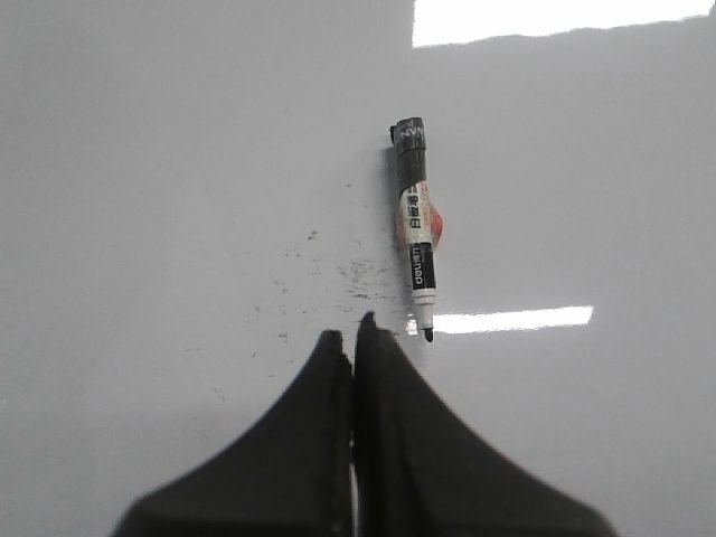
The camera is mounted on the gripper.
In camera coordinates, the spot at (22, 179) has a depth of 36.5 centimeters.
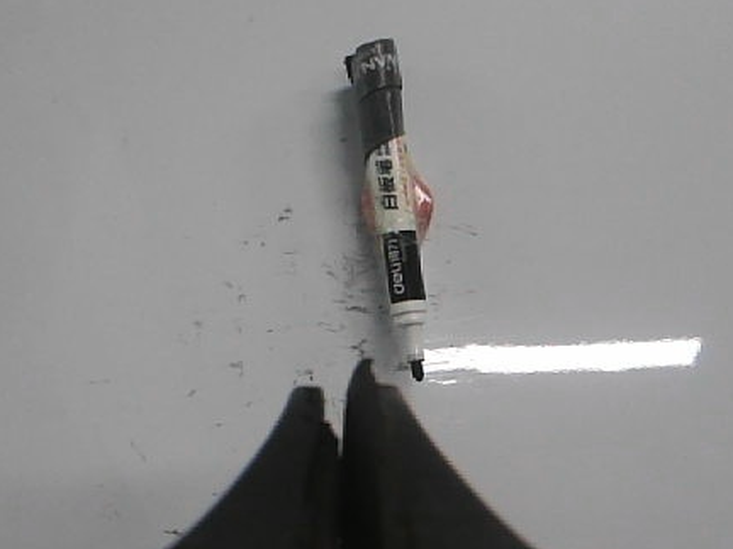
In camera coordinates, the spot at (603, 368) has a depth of 34.3 centimeters.
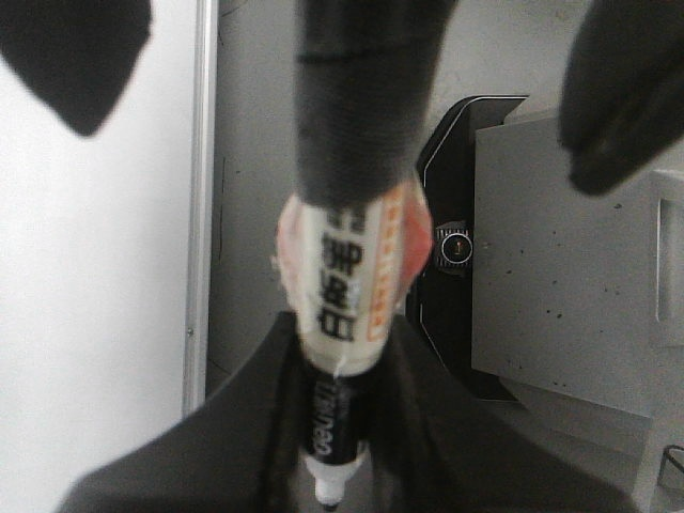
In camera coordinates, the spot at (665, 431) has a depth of 44.3 centimeters.
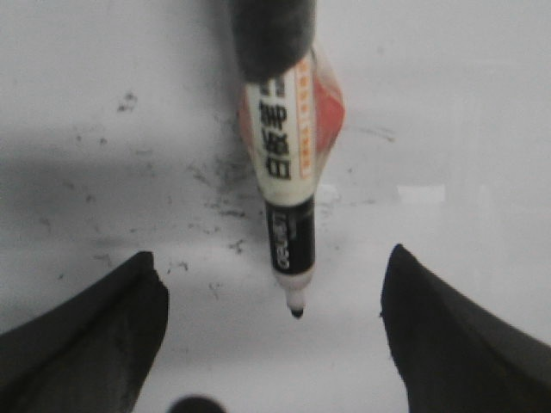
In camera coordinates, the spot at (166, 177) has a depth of 14.1 centimeters.
